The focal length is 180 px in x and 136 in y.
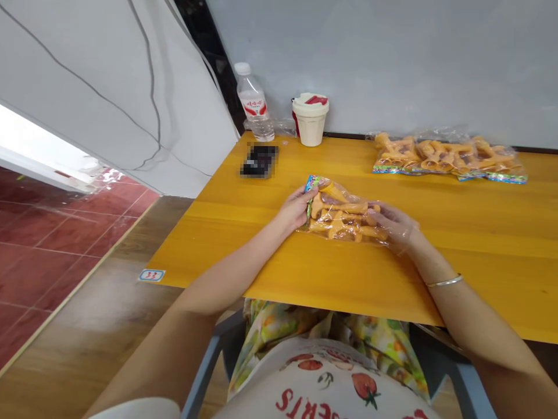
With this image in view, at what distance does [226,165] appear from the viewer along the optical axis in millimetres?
538

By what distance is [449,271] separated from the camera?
0.24 m

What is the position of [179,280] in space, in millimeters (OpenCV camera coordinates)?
(-185, 179, 396)

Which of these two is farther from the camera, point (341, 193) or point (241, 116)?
point (241, 116)

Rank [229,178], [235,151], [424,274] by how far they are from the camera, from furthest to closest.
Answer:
[235,151] > [229,178] > [424,274]

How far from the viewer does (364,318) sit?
1.454ft

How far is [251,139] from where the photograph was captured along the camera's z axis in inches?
23.24

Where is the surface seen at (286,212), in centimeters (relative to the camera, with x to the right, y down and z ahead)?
(1.5, 0.9, 34.7)

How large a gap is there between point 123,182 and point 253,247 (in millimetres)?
2057

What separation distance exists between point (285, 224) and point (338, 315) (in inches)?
15.74

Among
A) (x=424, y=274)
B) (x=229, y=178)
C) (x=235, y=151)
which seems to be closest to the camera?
(x=424, y=274)

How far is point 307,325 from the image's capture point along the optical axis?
45.2 cm

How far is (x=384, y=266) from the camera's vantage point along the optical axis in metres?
0.30

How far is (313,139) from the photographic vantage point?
20.17 inches

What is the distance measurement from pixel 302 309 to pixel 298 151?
57.5cm

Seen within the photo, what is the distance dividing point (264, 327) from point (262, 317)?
3.3cm

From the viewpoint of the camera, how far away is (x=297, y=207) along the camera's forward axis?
349 millimetres

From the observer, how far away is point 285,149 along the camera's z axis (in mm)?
551

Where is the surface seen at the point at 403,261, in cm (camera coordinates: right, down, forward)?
(22.1, 12.4, 29.3)

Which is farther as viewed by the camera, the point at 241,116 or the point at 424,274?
the point at 241,116

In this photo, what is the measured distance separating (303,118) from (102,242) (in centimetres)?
179.2

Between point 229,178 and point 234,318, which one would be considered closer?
point 229,178

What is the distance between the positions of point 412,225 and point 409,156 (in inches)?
11.05
